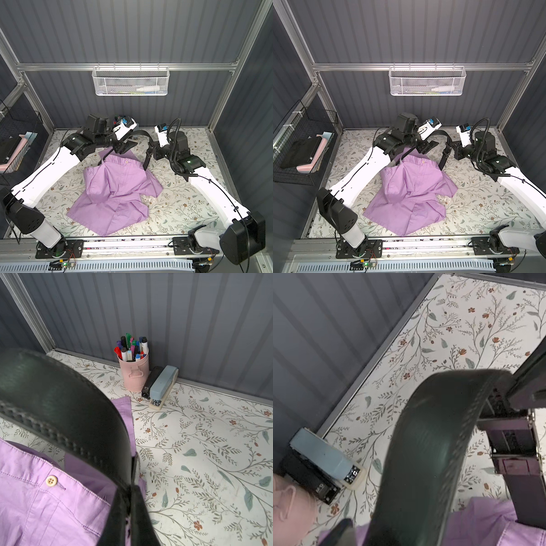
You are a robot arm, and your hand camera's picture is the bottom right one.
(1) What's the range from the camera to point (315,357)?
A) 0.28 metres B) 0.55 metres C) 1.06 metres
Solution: B
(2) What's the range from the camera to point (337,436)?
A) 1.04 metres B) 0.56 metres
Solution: B
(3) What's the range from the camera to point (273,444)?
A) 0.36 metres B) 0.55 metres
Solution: B
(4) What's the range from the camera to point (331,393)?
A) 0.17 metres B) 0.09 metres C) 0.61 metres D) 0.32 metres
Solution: C
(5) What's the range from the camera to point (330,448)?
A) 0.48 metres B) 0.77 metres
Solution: A
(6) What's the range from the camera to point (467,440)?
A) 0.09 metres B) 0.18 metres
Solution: A
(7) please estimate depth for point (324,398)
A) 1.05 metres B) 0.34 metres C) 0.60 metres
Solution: C
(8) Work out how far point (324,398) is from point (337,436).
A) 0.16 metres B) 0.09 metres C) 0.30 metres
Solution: B
